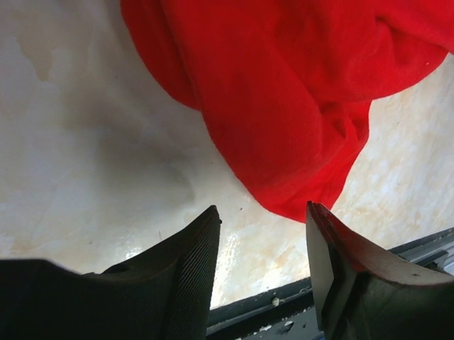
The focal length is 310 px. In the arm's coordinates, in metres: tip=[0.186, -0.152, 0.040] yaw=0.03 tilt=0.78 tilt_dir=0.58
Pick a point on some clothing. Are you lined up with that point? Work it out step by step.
Clothing: pixel (315, 85)
Where the gripper would land, going straight down: (230, 184)
Gap right in the image ≈ 0.023 m
Gap up in the image ≈ 0.057 m
Image right, in the arm's axes = (cos(yaw), sin(yaw)) = (cos(0.03), sin(0.03)) = (1.000, 0.030)
Image up, in the arm's axes = (-sin(yaw), cos(yaw)) = (-0.030, 1.000)
Move = gap right × image right + gap up × image up = 0.023 × (1.000, 0.030) + 0.057 × (-0.030, 1.000) = (0.021, 0.058) m
Target = tip + move = (0.186, -0.152) + (0.021, 0.058) = (0.207, -0.094) m
Length of the move = √(0.021² + 0.058²) = 0.062 m
Lined up (within 0.02 m)? 0.062 ≥ 0.02, so no
